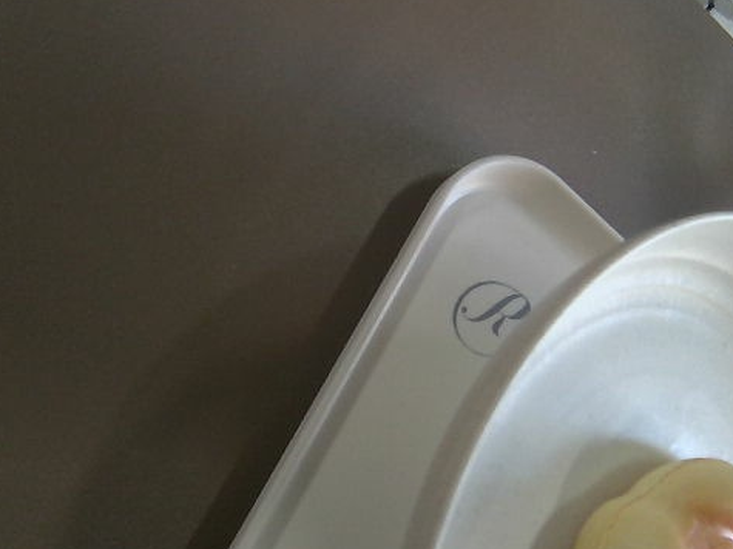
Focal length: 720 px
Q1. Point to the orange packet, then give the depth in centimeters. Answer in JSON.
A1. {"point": null, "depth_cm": null}

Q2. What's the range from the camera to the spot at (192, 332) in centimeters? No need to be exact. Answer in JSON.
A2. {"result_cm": 20}

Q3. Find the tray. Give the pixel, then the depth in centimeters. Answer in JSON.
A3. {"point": [351, 454], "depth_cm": 22}

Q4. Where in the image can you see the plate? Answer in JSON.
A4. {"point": [645, 347]}

